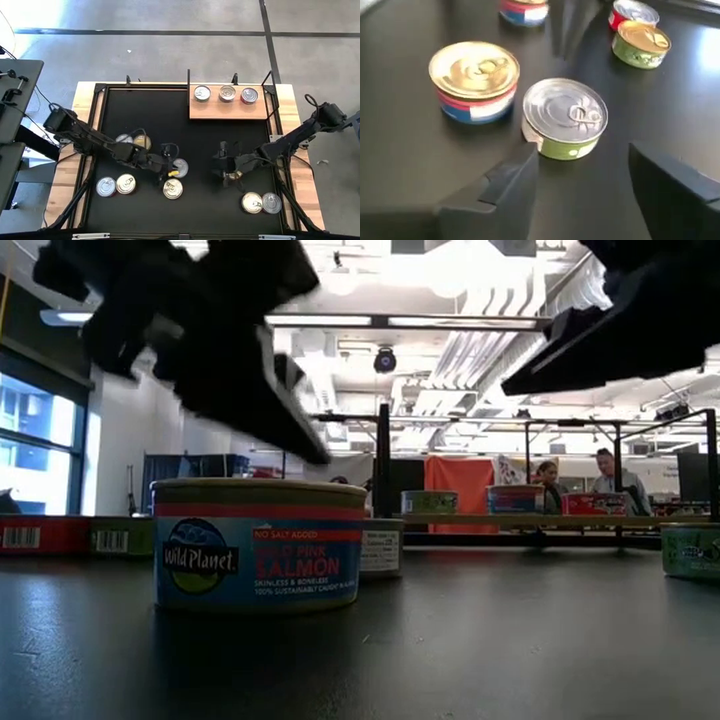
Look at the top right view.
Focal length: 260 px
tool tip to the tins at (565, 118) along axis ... 11.9 centimeters
